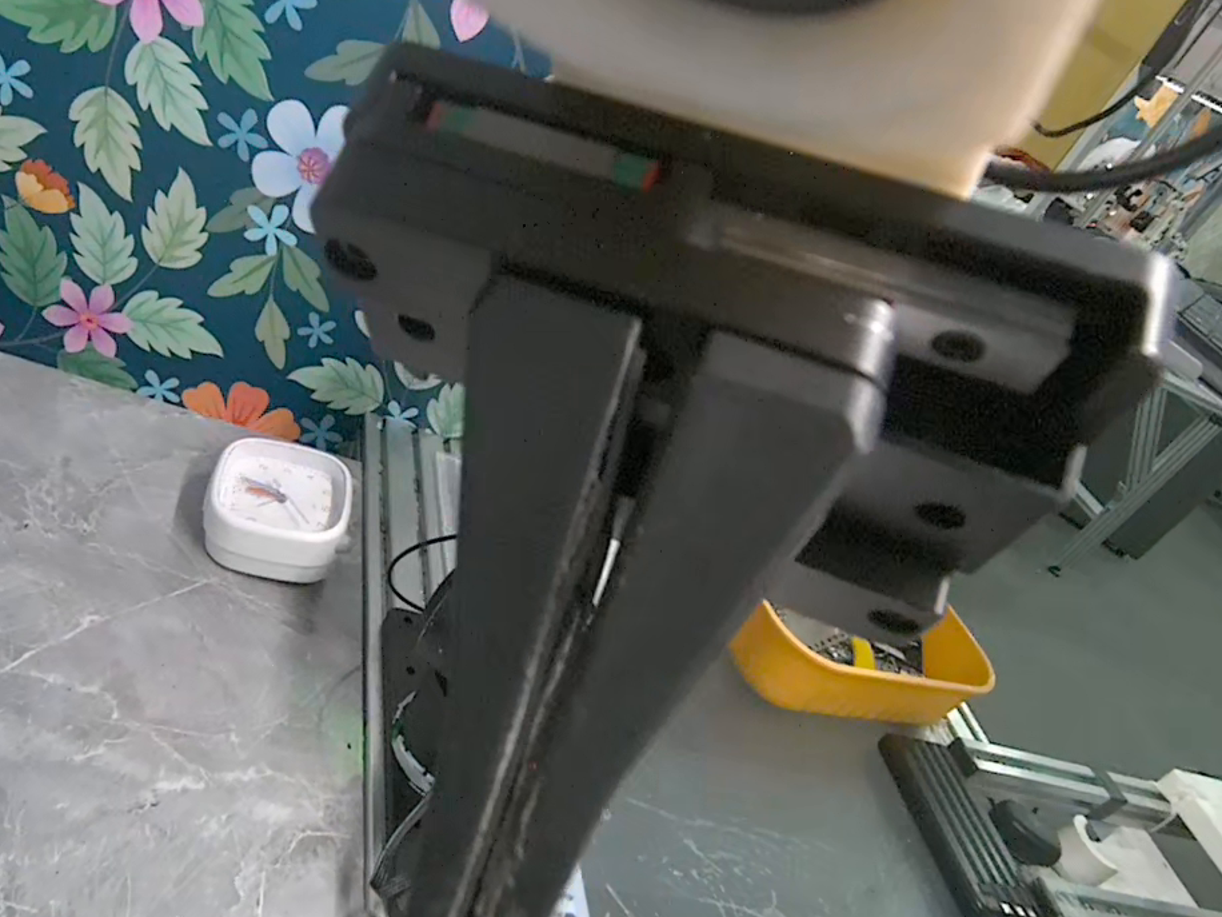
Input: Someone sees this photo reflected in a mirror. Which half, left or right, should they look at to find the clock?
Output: Right
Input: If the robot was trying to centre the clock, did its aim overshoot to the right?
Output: Yes
